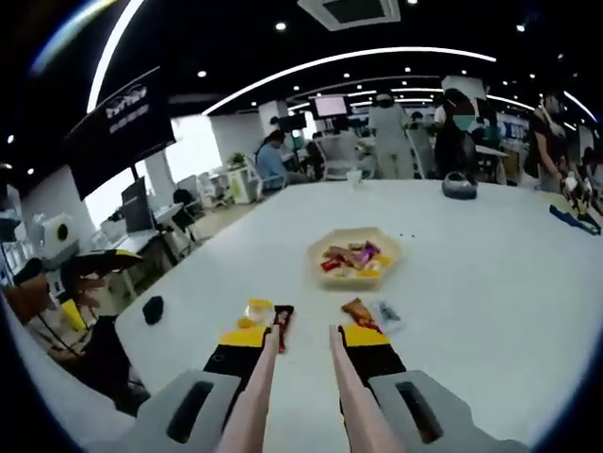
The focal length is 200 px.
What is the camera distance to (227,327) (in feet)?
0.97

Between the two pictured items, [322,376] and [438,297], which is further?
[438,297]

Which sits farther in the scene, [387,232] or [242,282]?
[387,232]

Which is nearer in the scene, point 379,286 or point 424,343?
point 424,343

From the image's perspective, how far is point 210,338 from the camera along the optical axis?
274mm

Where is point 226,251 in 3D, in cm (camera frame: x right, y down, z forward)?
(-20.4, 4.8, 49.0)

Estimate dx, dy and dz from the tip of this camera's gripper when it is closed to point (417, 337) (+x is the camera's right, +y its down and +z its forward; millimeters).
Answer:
(176, 117, 131)

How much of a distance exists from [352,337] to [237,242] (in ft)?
1.60

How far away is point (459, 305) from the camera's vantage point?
0.968 feet

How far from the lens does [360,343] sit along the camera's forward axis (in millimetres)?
81

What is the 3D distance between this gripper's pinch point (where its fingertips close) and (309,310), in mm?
217

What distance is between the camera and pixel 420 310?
304mm

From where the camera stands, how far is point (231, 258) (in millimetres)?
466

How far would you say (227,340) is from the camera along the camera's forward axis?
3.19 inches

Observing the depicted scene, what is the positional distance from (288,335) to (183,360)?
18.5cm

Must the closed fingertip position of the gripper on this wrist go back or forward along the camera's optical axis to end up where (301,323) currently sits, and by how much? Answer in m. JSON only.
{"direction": "forward", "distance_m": 0.174}

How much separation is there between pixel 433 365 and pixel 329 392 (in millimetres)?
167

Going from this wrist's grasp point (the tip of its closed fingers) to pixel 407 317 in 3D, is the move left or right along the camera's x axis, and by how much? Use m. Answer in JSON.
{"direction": "right", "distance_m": 0.171}

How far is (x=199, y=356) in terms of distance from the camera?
241 millimetres

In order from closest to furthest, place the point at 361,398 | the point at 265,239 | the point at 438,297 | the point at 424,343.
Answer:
the point at 361,398, the point at 424,343, the point at 438,297, the point at 265,239

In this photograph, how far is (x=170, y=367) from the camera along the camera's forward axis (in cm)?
21.0

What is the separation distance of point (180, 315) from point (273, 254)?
26.1 centimetres

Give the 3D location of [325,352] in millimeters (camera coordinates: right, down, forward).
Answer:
(30, 174, 252)

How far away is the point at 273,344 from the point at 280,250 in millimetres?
410

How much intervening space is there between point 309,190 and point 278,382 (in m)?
0.78

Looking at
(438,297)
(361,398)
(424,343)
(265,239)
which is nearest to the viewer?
(361,398)

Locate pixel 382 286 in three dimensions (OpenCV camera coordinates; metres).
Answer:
(0.157, 0.107, 0.369)
